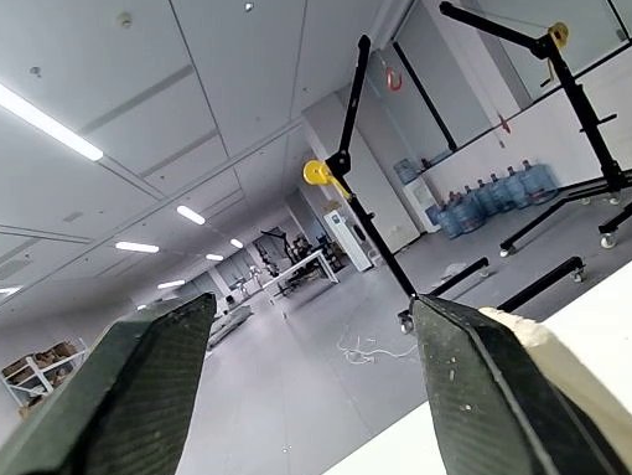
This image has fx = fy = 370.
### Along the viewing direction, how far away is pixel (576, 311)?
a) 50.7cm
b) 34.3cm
a

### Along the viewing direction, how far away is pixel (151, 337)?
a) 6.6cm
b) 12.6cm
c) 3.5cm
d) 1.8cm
a

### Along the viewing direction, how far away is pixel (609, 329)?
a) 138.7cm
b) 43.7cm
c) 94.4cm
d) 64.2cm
b

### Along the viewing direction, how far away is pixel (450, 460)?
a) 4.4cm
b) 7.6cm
b

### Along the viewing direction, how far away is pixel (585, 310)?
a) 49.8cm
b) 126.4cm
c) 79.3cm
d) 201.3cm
a

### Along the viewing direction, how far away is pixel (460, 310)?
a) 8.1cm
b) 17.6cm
a

